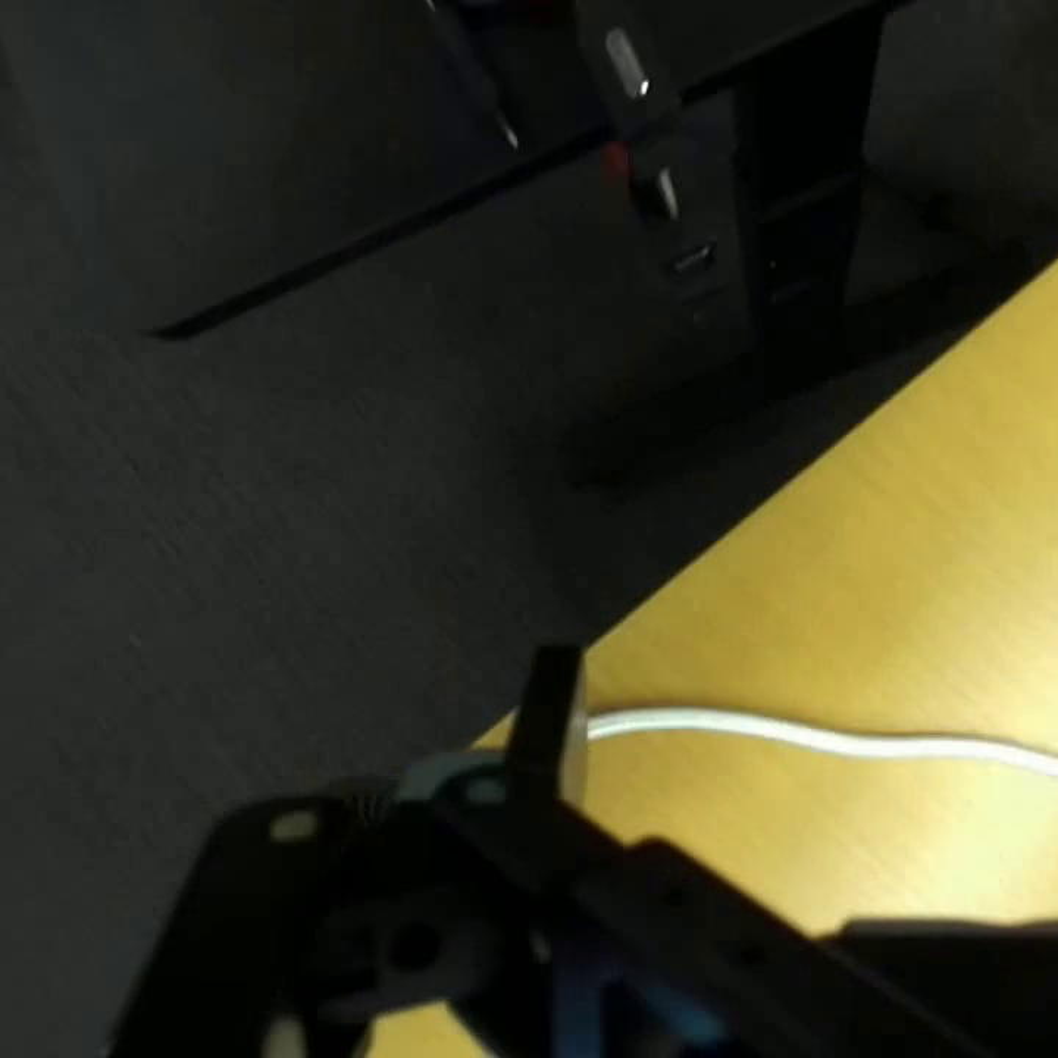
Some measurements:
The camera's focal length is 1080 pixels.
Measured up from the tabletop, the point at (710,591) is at 0.0 cm.
